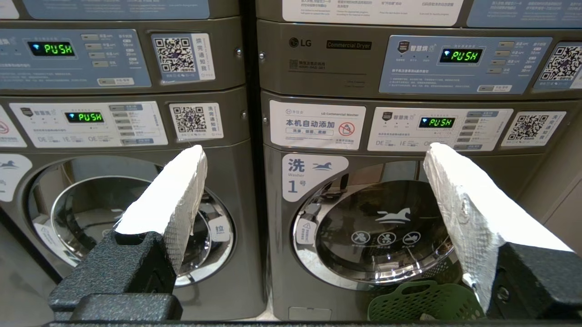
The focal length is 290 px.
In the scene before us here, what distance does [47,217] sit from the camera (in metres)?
0.778

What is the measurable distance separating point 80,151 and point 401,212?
2.581 ft

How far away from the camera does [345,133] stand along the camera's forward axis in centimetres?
62.6

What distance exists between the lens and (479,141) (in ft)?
2.100

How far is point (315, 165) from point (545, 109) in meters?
0.483

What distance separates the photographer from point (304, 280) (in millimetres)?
988

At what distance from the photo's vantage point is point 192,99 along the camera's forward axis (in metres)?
0.596

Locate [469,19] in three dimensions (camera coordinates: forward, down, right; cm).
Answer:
(48.0, -23.6, 28.2)

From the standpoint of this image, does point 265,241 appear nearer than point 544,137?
No

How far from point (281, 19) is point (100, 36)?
0.309 metres

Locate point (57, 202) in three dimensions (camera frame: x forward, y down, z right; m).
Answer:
(0.750, 0.095, -0.605)

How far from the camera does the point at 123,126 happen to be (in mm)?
612

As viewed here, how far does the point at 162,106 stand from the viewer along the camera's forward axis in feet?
1.949

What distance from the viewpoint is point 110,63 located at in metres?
0.530

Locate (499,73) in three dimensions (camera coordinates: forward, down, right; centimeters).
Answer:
(54.1, -16.7, 37.3)

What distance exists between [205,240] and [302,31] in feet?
2.116

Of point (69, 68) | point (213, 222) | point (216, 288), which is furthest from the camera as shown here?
point (216, 288)

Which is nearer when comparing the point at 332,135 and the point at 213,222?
the point at 332,135

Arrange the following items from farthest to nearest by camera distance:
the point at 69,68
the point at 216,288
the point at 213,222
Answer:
the point at 216,288, the point at 213,222, the point at 69,68

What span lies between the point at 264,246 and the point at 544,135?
31.69 inches

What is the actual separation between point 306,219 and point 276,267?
0.272 metres

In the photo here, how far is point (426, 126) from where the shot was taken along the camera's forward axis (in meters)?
0.610
